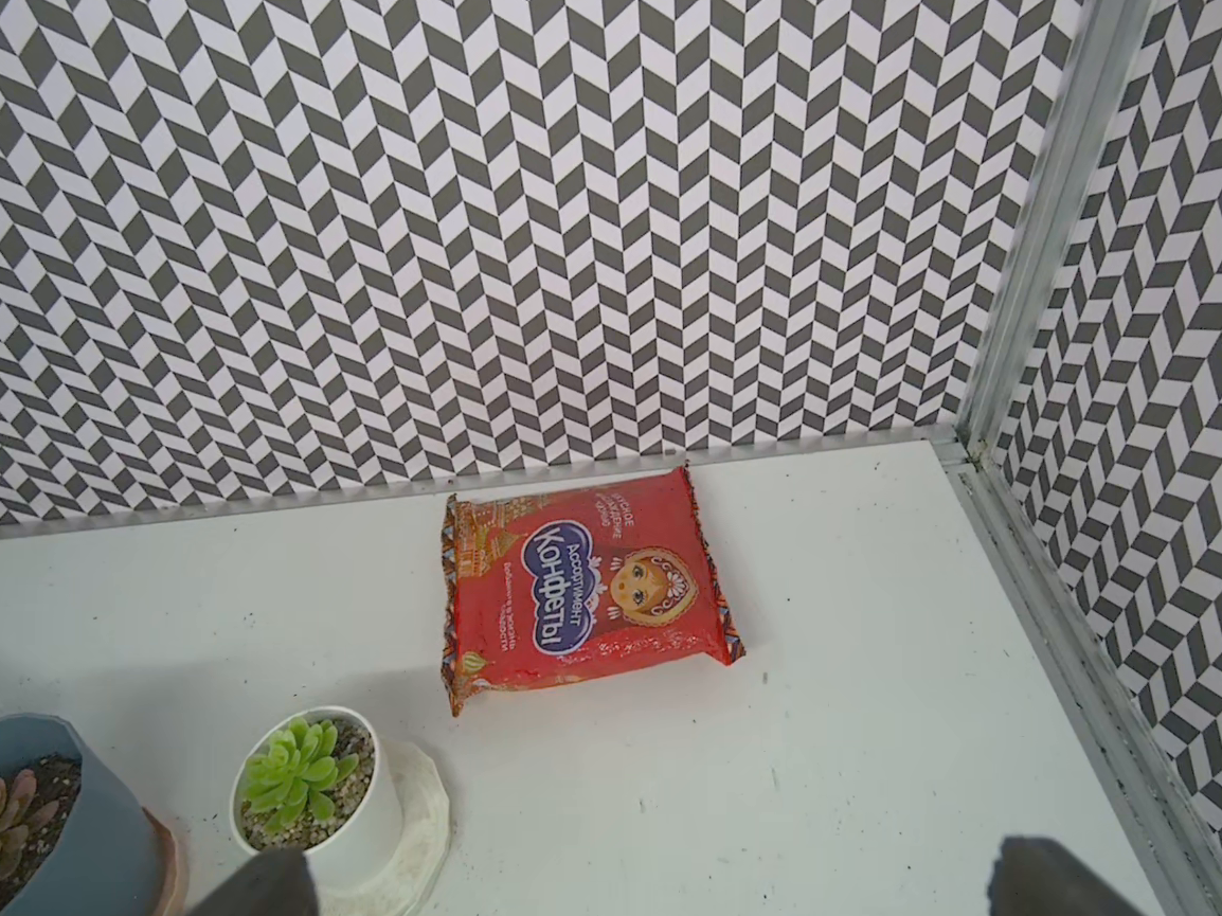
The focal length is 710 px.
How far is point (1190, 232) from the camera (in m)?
0.452
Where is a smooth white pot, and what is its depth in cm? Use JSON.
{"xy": [355, 854], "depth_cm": 43.5}
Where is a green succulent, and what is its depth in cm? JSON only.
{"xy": [291, 774], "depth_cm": 43.3}
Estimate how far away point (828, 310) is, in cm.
63.4
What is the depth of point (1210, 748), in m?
0.478
